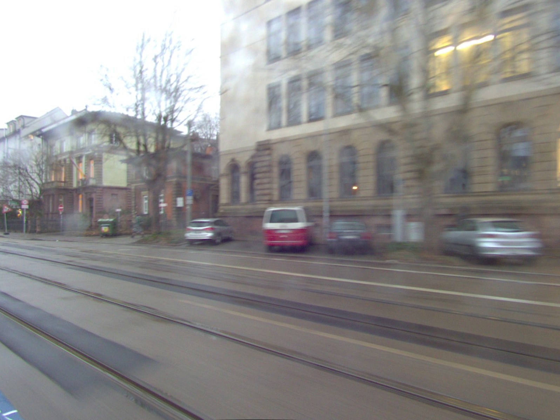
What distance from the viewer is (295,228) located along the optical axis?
1497 cm

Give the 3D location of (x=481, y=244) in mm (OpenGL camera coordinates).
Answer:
(6102, -1028, -11004)

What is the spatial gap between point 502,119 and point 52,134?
5148cm

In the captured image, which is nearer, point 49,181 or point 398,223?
point 398,223

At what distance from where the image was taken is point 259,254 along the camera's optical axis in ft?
48.8

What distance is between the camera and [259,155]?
24055 mm

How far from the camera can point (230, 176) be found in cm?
2743

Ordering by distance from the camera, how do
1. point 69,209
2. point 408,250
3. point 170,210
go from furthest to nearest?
point 69,209
point 170,210
point 408,250

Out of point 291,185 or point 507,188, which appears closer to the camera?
point 507,188

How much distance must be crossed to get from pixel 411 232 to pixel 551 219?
17.4 ft

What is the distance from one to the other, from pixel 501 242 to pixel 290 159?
15437mm

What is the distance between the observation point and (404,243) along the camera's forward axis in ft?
47.0

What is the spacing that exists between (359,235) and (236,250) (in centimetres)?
616

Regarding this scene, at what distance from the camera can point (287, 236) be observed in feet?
49.2

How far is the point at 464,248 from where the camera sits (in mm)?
12047

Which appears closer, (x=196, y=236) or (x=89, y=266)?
(x=89, y=266)

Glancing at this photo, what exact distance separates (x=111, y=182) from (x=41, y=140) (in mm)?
16830

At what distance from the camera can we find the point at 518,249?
10748 millimetres

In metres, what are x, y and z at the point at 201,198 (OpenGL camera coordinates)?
(-7.59, 1.05, -33.43)

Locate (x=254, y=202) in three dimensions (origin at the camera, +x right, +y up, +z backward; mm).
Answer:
(-1924, 582, -25968)

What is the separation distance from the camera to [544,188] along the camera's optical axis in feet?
49.5

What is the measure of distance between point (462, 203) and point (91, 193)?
37.6 m

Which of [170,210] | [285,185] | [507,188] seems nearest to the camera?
[507,188]
